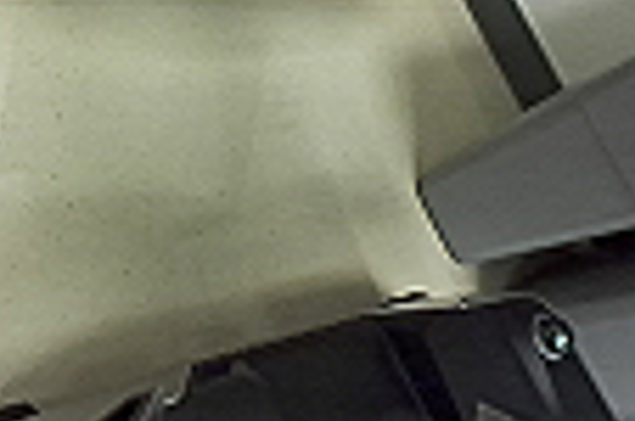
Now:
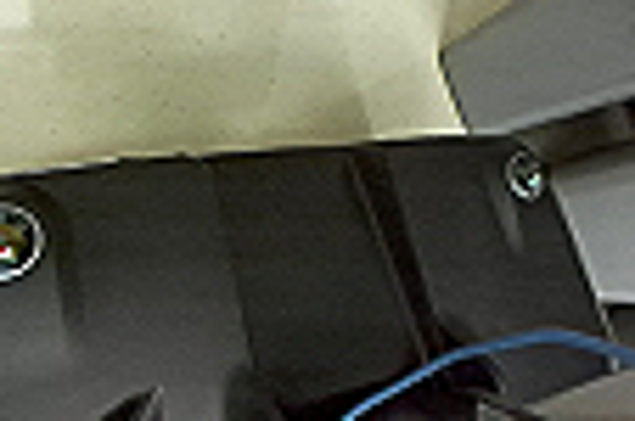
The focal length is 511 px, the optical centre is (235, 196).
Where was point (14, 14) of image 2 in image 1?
[16, 195]
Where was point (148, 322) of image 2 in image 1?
out of view
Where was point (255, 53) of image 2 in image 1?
[253, 206]
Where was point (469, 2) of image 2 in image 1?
[433, 135]
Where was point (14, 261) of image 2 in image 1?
out of view
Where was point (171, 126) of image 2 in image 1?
[180, 293]
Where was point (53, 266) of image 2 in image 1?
out of view
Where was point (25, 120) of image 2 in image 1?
[31, 308]
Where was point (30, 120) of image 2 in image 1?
[37, 308]
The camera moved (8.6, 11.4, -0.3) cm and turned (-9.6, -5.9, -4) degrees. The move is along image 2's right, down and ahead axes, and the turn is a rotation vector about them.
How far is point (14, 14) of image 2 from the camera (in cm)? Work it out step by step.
Same point in image 1: (16, 195)
Lens distortion: small
Corrected for the turn = (16, 195) rotated by (9.6, 5.9, 4) degrees = (76, 97)
Disparity in y = 97 - 14 = 83 px
Pixels from centre = 97 - 196 = -99 px
Depth = (focal length * move down - pixels from centre * move ahead) / disparity = (511 * 11.4 - (-99) * (-0.3)) / 83 = (5825.4 - 29.7) / 83 = 5795.7 / 83 = 69.8 cm
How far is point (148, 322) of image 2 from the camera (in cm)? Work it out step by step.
Same point in image 1: out of view, so can't triangulate
Depth ~ 39.7 cm
